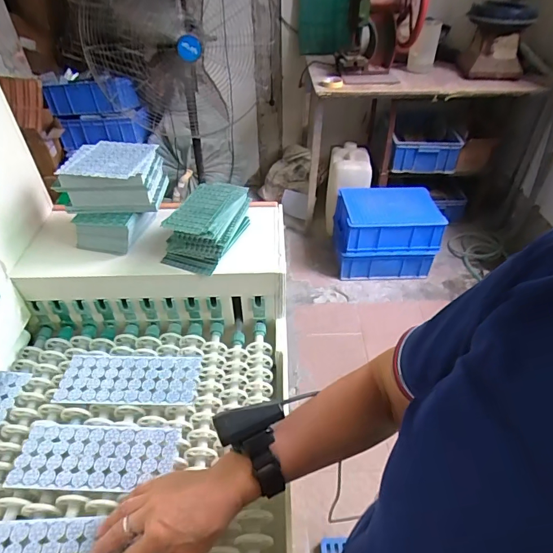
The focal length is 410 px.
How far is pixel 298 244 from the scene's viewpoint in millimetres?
2397

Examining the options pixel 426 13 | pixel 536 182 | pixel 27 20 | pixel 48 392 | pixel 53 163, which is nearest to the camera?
pixel 48 392

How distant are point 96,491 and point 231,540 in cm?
16.9

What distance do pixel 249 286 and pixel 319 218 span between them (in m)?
1.964

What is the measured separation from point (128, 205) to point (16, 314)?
0.807 ft

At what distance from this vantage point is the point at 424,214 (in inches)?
78.18

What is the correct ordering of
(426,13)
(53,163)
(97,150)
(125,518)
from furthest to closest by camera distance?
1. (53,163)
2. (426,13)
3. (97,150)
4. (125,518)

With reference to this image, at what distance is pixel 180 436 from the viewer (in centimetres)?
53.4

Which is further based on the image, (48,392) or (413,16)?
(413,16)

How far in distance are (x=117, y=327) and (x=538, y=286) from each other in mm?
634

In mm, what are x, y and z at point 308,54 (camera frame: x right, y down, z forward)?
(167, -1134, 2117)

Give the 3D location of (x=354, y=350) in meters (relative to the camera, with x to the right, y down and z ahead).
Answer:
(0.353, 0.337, 1.863)

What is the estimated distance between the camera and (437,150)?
2.117 m

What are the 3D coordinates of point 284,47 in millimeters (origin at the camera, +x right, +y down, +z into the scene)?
(39, -1153, 2088)

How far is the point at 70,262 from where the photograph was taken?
2.180ft

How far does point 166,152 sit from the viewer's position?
2.416 meters

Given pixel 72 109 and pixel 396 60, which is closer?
pixel 396 60

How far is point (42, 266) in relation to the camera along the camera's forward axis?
0.646 m

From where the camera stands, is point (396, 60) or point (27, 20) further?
point (27, 20)

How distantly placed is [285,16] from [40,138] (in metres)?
1.540

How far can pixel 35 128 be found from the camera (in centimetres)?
237.8

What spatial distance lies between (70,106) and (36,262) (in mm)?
2159

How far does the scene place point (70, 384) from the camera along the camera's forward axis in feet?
1.951
